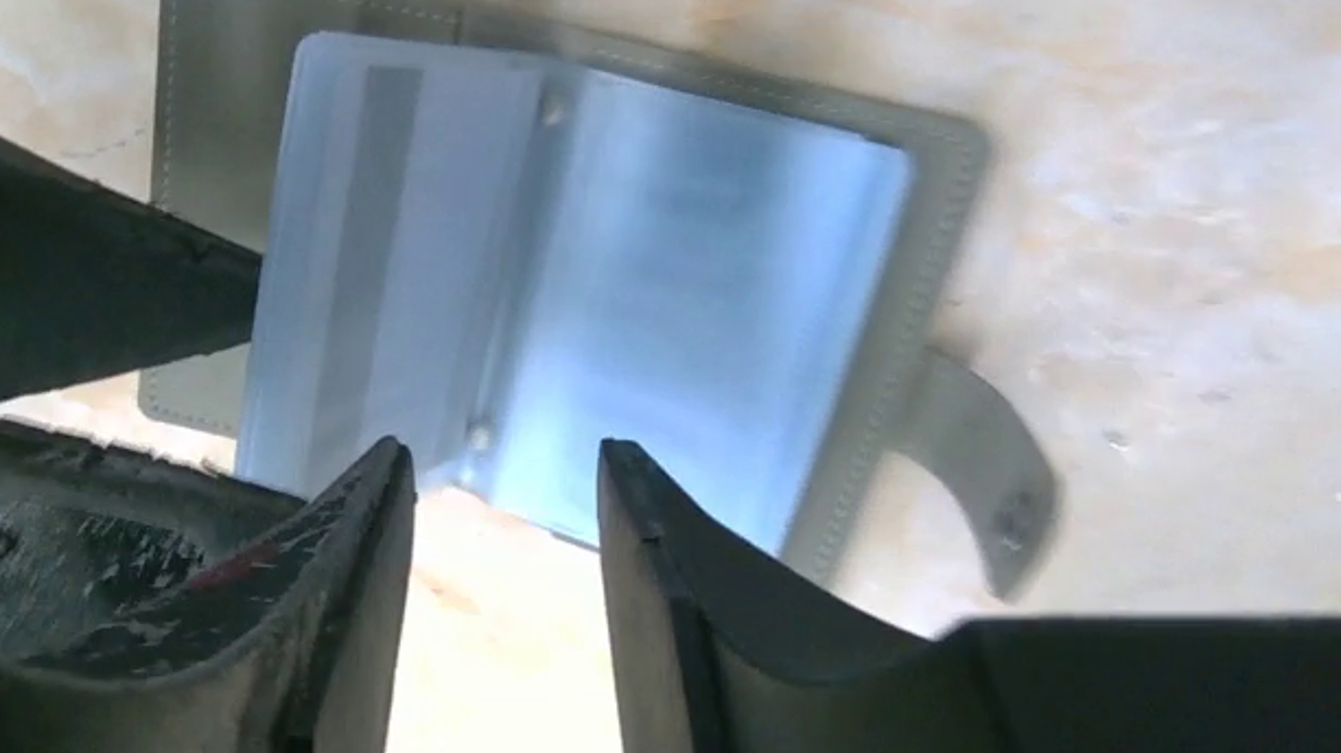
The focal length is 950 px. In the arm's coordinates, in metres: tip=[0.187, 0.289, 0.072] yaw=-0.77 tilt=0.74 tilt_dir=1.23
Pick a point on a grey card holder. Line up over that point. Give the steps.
Grey card holder: pixel (915, 406)
Spot straight below the gripper: (600, 373)
Gap right in the image ≈ 0.062 m
Gap up in the image ≈ -0.002 m
Image right, in the arm's axes = (cos(yaw), sin(yaw)) = (cos(-0.77), sin(-0.77)) = (0.718, -0.696)
Image up, in the arm's axes = (-sin(yaw), cos(yaw)) = (0.696, 0.718)
Move = gap right * image right + gap up * image up = 0.062 * (0.718, -0.696) + (-0.002) * (0.696, 0.718) = (0.043, -0.045) m
New position = tip + move = (0.187, 0.289) + (0.043, -0.045) = (0.230, 0.244) m
Distance to move = sqrt(0.043^2 + (-0.045)^2) = 0.062 m
Lined up already (within 0.02 m)? 0.062 >= 0.02, so no
